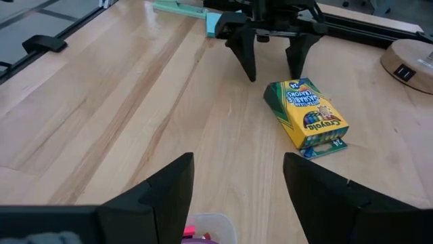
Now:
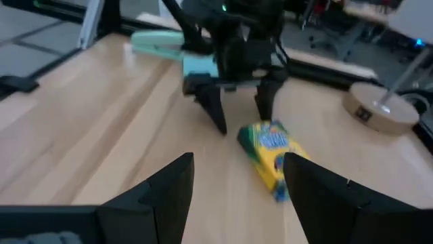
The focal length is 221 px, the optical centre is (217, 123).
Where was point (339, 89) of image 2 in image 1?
[378, 47]
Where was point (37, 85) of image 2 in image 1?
[65, 45]
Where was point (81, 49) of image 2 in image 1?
[103, 7]
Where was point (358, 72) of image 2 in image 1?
[402, 26]
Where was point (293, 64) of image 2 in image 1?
[328, 19]
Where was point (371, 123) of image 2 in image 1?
[413, 83]
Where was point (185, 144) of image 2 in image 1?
[212, 100]
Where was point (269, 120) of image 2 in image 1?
[298, 78]
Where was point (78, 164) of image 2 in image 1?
[110, 118]
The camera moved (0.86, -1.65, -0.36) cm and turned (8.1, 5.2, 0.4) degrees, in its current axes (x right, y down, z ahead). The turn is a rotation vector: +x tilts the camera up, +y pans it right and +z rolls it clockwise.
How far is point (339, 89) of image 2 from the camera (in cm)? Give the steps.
Match in image 1: (378, 47)
Lens distortion: small
Without the rotation = (378, 47) rotated by (-8.1, -5.2, -0.4) degrees = (344, 83)
Disparity in y = 83 - 89 = -6 px, too small to triangulate
Estimated depth ≈ 53.3 cm
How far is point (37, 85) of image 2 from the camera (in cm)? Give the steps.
Match in image 1: (65, 45)
Lens distortion: small
Without the rotation = (65, 45) rotated by (-8.1, -5.2, -0.4) degrees = (40, 76)
Disparity in y = 76 - 85 = -9 px, too small to triangulate
Estimated depth ≈ 34.6 cm
